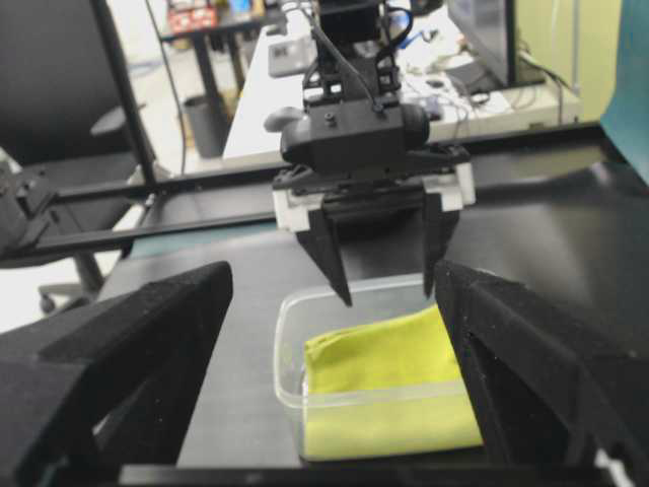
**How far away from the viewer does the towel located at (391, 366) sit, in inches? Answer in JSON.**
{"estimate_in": 19.6}

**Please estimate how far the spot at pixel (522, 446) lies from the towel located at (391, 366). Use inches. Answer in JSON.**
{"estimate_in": 15.2}

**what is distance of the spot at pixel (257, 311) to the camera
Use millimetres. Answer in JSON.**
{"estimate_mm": 656}

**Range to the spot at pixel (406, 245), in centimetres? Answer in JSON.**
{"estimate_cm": 72.1}

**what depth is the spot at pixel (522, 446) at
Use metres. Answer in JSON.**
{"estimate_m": 0.117}

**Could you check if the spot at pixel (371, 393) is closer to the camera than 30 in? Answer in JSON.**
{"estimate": true}

